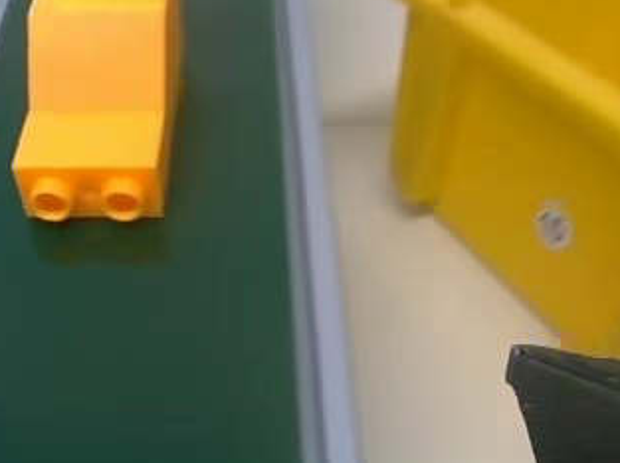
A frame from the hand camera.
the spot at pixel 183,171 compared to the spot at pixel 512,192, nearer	The spot at pixel 183,171.
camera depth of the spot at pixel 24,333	15.2 cm.
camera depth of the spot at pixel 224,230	17.4 cm.
